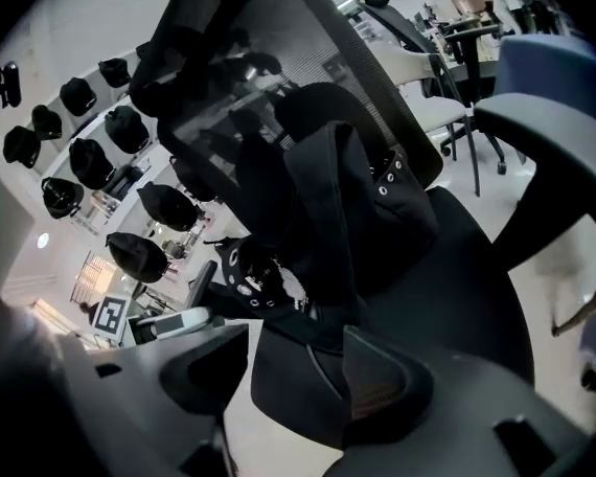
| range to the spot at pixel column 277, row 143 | 11.4 in |
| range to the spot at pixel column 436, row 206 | 9.8 in |
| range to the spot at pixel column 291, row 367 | 10.6 in |
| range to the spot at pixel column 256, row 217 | 15.8 in |
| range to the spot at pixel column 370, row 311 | 9.6 in |
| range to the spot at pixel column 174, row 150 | 13.8 in |
